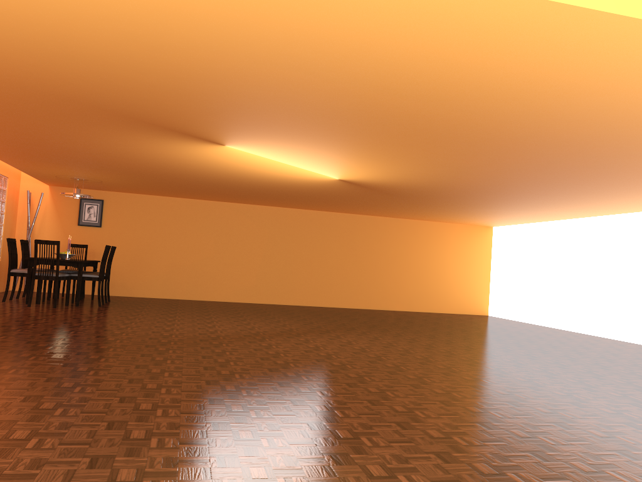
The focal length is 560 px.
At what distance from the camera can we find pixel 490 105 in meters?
3.25

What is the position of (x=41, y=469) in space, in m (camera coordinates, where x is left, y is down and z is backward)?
(0.89, 0.72, -1.76)

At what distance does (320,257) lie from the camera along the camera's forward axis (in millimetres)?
9988

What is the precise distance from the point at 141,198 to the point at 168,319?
364cm

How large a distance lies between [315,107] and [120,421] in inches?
85.3

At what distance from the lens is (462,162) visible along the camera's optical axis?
16.2ft

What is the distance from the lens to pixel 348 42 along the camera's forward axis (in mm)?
2495

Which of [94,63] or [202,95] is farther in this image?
[202,95]

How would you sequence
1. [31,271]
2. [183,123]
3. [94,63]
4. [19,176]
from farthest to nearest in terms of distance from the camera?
[19,176] > [31,271] > [183,123] > [94,63]

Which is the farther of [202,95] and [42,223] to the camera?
[42,223]

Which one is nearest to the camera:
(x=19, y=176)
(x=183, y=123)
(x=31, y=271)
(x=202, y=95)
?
(x=202, y=95)

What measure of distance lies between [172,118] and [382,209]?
17.7 feet

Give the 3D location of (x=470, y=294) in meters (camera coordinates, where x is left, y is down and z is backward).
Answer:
(-2.86, 1.03, -10.65)

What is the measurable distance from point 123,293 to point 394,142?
6.38 metres

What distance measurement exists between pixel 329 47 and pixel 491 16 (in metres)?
0.75

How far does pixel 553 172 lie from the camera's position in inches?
200

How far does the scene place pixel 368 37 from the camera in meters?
2.43

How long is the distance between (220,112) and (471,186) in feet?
10.9

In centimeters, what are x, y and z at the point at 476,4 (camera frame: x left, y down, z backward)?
(-58, -88, -207)

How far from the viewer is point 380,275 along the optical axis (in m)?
10.2

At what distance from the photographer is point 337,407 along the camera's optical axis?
2.81m

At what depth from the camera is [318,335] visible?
574cm

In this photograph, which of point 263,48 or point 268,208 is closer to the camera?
point 263,48
